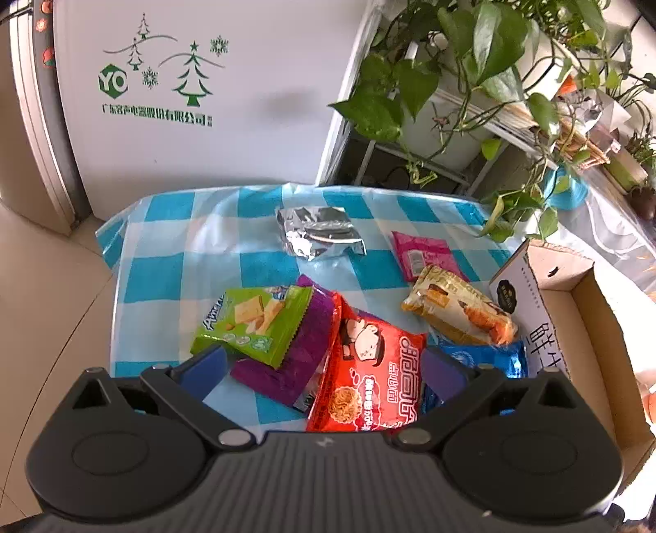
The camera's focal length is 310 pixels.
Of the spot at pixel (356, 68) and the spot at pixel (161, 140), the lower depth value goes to the spot at pixel (356, 68).
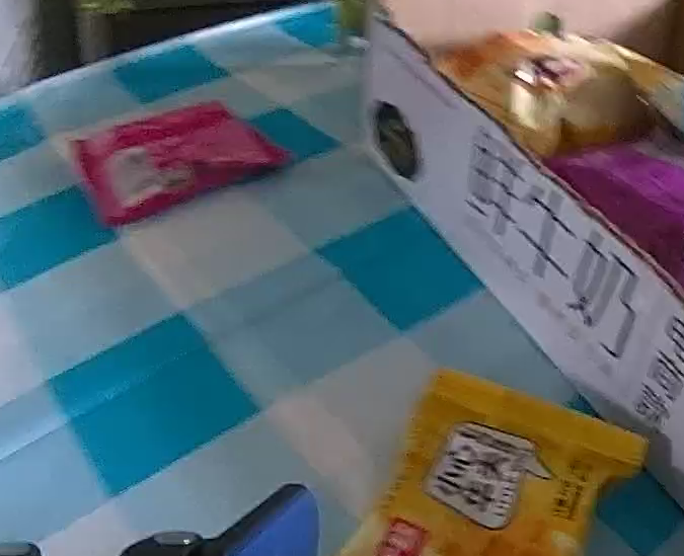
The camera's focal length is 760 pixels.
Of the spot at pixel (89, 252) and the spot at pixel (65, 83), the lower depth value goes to the spot at pixel (89, 252).
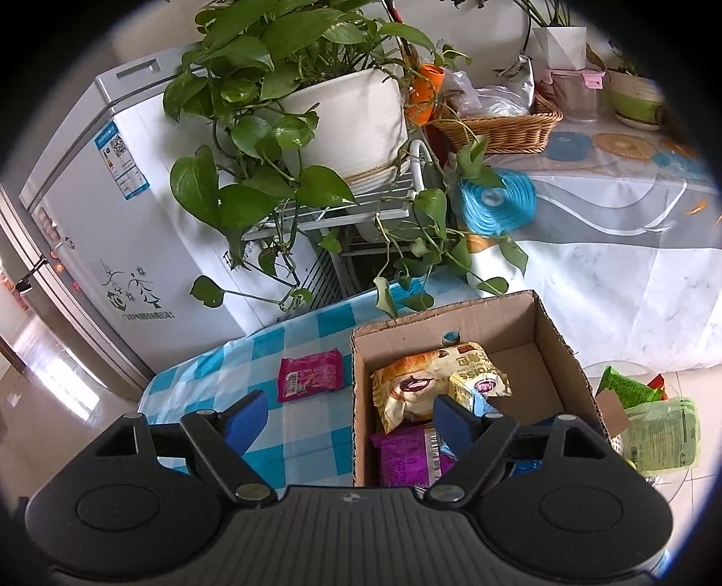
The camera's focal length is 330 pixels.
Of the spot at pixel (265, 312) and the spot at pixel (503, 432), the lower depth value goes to the spot at pixel (503, 432).
